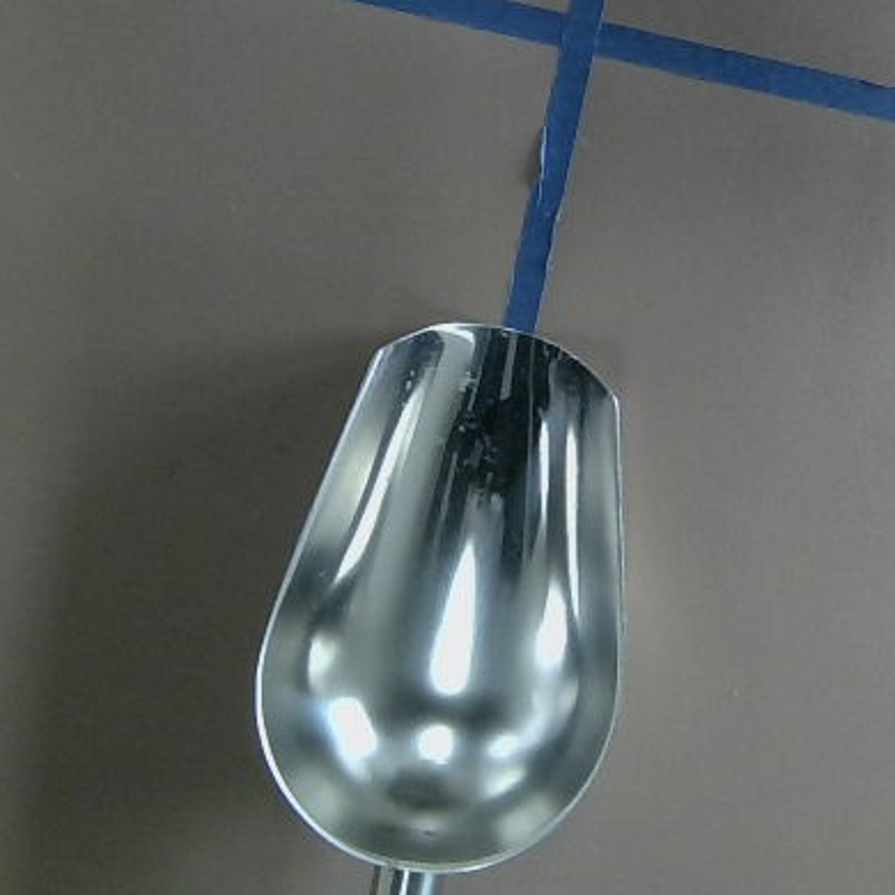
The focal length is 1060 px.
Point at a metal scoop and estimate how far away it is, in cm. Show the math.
Pixel: (441, 655)
Endpoints: (439, 327), (439, 873)
Size in the image = 873 − 327 = 546 px
Actual size ≈ 15.0 cm
Distance from the camera = focal length × actual size / size in the image = 1060 × 15.0 / 546 = 29.1 cm
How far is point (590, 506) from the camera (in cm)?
30.9
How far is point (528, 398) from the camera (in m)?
0.310
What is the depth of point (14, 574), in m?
0.321
